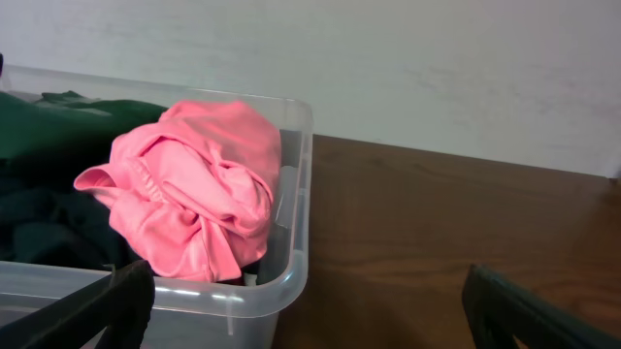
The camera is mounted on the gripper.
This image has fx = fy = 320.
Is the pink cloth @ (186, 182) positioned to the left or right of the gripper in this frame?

left

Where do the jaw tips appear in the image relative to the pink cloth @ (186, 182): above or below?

below

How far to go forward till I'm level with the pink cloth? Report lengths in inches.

3.7

